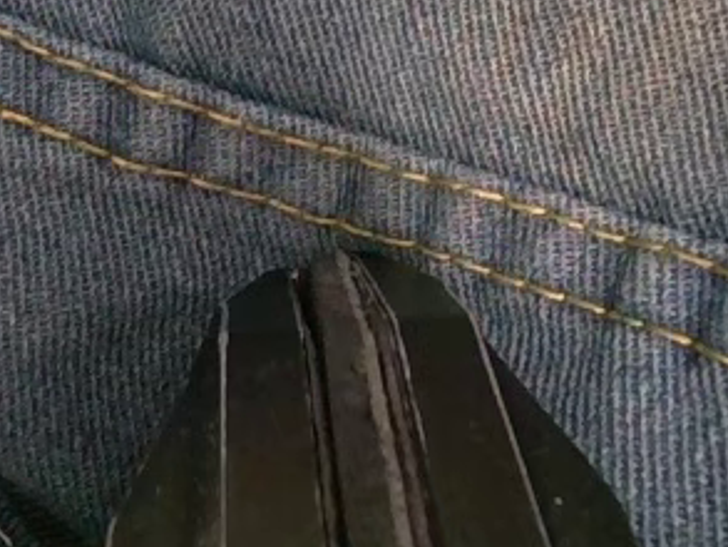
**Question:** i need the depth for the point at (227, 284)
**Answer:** 9.7 centimetres from the camera.

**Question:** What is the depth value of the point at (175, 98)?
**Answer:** About 9.4 centimetres from the camera.

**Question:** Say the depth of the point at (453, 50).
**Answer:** The depth is 9.5 centimetres.

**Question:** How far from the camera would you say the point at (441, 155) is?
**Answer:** The depth is 9.6 centimetres.

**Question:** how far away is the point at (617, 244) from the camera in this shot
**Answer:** Maybe 9.4 centimetres.

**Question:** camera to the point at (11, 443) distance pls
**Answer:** The point at (11, 443) sits about 9.7 centimetres away.

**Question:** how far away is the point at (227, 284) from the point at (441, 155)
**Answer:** About 2.5 centimetres apart.

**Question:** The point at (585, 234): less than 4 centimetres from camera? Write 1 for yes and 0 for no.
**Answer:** 0

